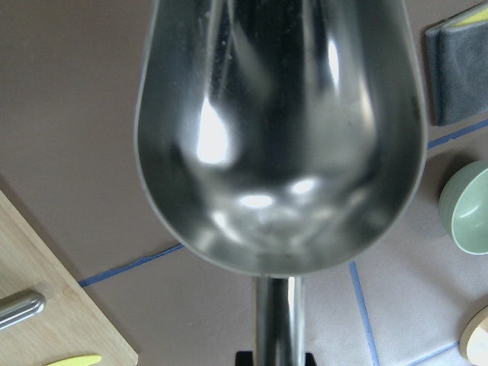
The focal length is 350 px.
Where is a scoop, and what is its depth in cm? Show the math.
Position in the image: (278, 130)
Opposite edges: (142, 182), (418, 182)
Size in the image = 418 − 142 = 276 px
Physical size ≈ 11.1 cm
Distance from the camera = focal length × physical size / size in the image = 350 × 11.1 / 276 = 14.1 cm
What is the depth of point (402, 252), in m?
0.52
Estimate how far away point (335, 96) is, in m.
0.15
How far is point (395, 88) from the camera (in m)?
0.15
